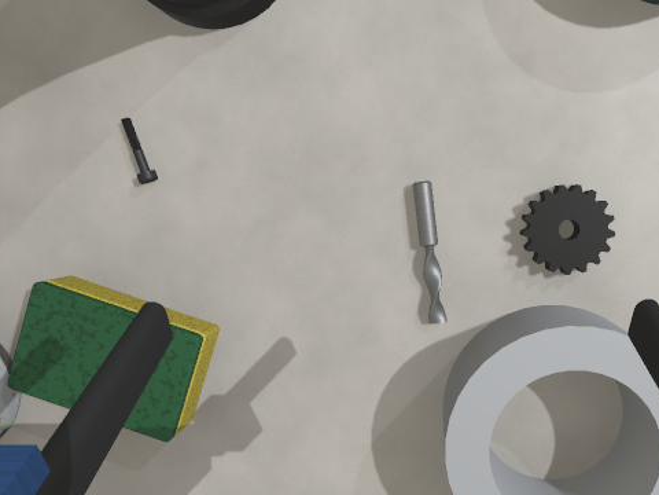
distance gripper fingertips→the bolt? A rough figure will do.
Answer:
Roughly 8 inches.
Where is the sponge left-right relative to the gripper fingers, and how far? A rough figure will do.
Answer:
Left by 6 inches.
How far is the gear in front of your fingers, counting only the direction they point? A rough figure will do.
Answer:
Roughly 5 inches.
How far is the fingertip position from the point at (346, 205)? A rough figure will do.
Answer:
Roughly 6 inches.
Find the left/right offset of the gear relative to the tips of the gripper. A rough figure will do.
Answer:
Right by 4 inches.
